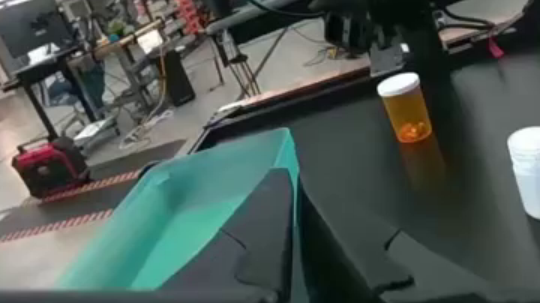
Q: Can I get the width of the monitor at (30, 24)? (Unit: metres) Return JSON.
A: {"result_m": 0.49}
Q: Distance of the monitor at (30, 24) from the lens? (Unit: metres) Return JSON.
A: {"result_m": 3.66}
